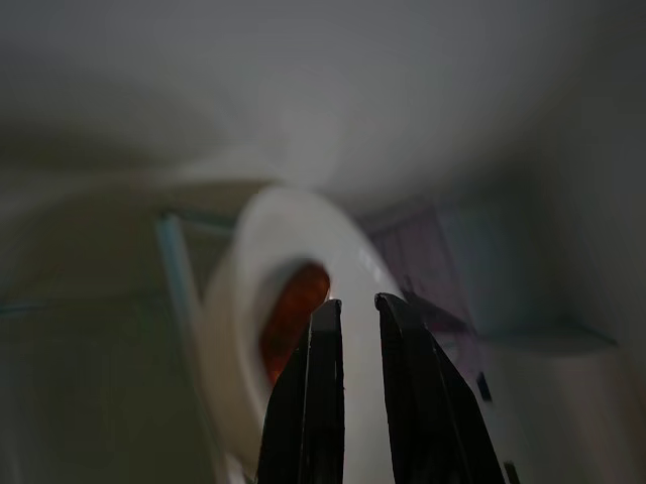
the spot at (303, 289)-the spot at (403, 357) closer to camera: the spot at (403, 357)
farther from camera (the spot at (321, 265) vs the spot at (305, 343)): the spot at (321, 265)
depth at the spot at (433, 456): 6.4 cm
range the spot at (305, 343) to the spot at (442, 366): 2.7 cm
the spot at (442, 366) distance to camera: 7.7 cm
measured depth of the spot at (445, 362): 7.9 cm
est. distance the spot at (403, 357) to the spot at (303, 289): 12.5 cm
